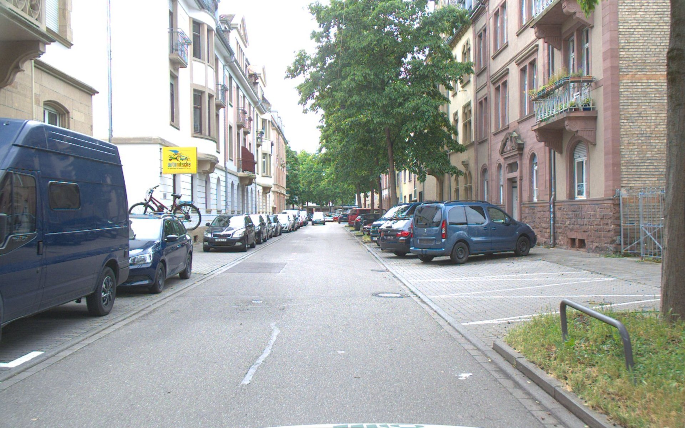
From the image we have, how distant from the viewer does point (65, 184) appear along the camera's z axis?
23.9ft

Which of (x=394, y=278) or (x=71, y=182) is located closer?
(x=71, y=182)

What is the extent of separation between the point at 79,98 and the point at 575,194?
16135 mm

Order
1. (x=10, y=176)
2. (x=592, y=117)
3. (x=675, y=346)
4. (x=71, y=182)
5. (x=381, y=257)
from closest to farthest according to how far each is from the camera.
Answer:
1. (x=675, y=346)
2. (x=10, y=176)
3. (x=71, y=182)
4. (x=592, y=117)
5. (x=381, y=257)

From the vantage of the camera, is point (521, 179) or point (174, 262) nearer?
point (174, 262)

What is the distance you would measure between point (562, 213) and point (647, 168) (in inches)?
159

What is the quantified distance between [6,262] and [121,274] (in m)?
3.25

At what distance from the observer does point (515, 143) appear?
2477 cm

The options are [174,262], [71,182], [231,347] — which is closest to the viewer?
[231,347]

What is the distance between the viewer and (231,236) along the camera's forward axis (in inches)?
898

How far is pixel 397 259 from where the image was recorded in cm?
2046

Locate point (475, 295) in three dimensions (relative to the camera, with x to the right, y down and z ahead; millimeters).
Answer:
(2447, 1569, 11118)

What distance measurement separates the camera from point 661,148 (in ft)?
56.5

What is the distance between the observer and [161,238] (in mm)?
11698

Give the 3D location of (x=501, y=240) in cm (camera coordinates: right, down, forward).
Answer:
(480, 91, 1807)

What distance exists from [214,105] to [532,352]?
26578mm

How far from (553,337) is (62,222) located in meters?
5.92

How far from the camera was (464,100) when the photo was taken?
3548 cm

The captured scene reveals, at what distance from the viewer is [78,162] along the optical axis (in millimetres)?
7755

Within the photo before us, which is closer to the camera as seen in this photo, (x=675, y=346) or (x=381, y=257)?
(x=675, y=346)

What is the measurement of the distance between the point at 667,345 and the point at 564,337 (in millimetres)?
908

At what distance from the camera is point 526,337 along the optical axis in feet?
20.9

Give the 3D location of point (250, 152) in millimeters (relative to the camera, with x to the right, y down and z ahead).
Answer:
(-8438, -4786, 49788)
